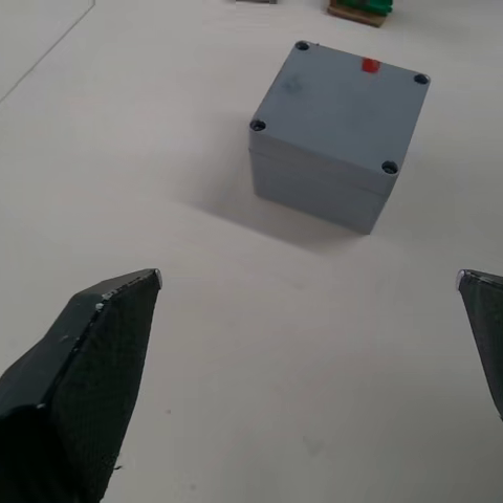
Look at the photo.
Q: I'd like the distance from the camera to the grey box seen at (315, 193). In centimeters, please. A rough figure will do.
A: 22
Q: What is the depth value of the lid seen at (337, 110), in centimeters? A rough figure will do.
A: 20
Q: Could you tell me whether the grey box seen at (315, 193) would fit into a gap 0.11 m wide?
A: Yes.
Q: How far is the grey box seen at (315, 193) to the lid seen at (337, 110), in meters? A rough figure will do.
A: 0.04
